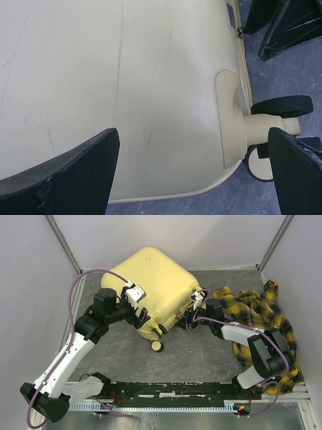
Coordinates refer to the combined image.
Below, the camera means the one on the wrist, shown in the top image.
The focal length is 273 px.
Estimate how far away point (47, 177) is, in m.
0.081
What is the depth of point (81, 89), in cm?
21.4
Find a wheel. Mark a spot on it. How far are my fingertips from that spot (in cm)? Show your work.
Where the fingertips would meet: at (191, 132), depth: about 14.9 cm
Wheel: at (282, 106), depth: about 22.7 cm
Ahead = object depth - fingertip depth = 22.7 - 14.9 = 7.8 cm
Right of the fingertips: about 7.5 cm
Down from the fingertips: about -1.2 cm
Straight-line distance = sqrt(ahead^2 + right^2 + down^2) = sqrt(7.8^2 + 7.5^2 + (-1.2)^2) = 10.9 cm
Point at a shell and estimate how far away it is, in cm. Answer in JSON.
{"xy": [108, 49], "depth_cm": 21.9}
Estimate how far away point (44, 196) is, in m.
0.075
